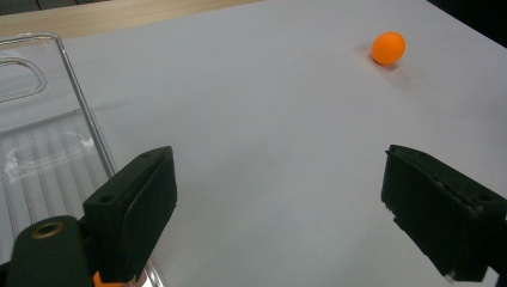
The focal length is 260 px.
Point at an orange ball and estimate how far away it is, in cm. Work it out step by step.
Position in the image: (388, 48)
Endpoints: (373, 41), (402, 55)
Apparent size = √((402 - 373)² + (55 - 41)²) = 32 px
True size ≈ 4.0 cm
Depth = focal length · true size / apparent size = 260 · 4.0 / 32 = 32.5 cm
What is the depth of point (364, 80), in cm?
32.1
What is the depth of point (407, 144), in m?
0.27
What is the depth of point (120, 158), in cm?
21.1
